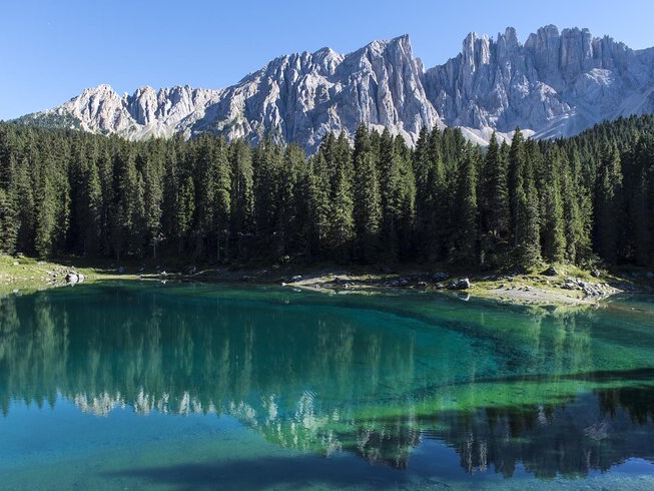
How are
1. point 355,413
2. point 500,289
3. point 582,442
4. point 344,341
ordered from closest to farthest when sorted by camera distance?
point 582,442 < point 355,413 < point 344,341 < point 500,289

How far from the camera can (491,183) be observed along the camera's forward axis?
73.5 m

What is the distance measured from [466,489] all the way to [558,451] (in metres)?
4.56

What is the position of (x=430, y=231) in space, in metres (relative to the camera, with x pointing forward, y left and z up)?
(74.29, -15.63, 2.04)

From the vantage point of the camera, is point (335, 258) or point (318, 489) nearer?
point (318, 489)

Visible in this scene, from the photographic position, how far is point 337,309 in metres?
49.3

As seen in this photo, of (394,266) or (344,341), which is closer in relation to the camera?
(344,341)

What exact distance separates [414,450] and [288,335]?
2152cm

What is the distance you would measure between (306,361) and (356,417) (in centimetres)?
1016

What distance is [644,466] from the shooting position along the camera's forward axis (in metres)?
15.0

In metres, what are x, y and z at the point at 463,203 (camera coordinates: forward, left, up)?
(70.71, -19.65, 5.99)

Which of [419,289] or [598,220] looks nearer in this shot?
[419,289]

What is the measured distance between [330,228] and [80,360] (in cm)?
5048

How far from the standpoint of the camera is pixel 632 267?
71.0 metres

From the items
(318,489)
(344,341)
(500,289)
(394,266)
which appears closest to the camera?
(318,489)

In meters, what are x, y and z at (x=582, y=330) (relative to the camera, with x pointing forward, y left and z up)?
(38.14, -19.89, -6.59)

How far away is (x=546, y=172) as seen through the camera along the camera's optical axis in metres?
70.5

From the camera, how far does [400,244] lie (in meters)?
77.6

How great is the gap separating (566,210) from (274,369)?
56463 mm

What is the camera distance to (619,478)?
1422cm

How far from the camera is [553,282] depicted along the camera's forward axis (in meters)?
60.1

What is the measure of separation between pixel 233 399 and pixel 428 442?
30.6 ft

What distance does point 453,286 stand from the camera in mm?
62915
